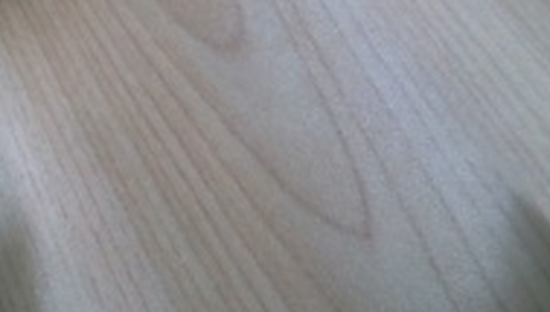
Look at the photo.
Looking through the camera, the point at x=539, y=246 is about 12.3 cm away.
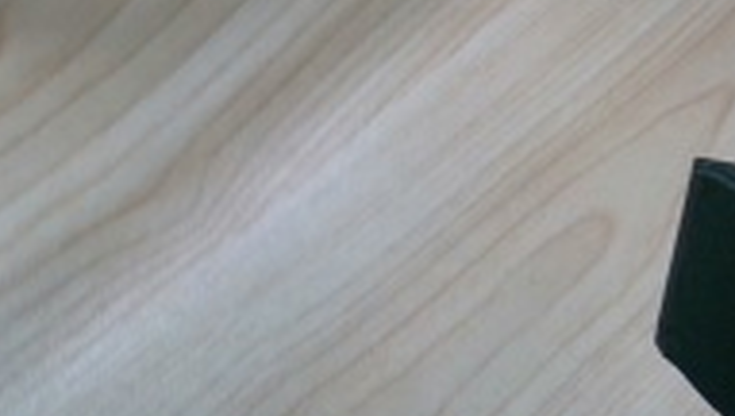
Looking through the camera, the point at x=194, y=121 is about 17.1 cm away.
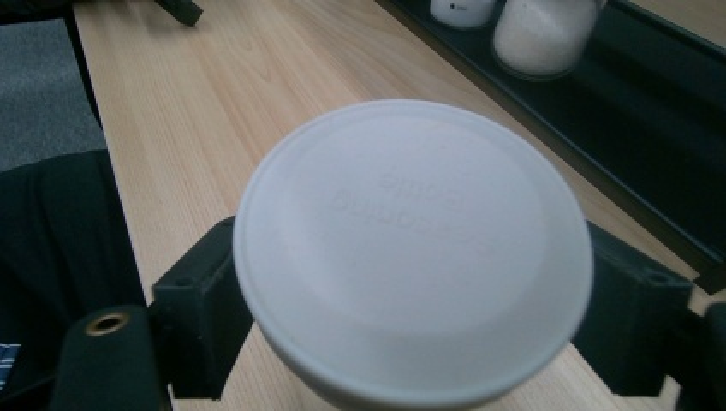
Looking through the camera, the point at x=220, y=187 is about 23.6 cm away.
